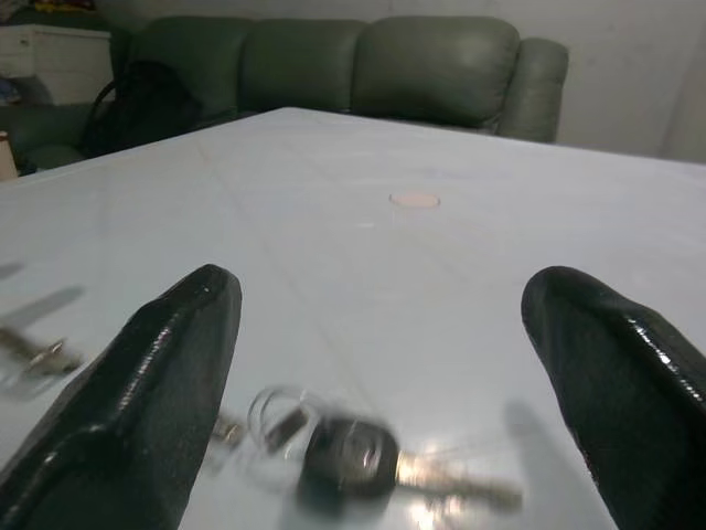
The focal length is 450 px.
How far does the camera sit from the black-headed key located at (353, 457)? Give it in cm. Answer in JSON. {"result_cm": 16.8}
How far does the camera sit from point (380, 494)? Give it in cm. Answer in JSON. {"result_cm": 15.9}
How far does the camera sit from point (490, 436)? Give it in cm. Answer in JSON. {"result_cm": 18.6}
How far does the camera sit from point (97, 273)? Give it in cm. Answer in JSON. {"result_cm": 29.5}
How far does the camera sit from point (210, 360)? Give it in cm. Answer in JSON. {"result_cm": 8.1}
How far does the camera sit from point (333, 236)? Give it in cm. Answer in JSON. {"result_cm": 36.4}
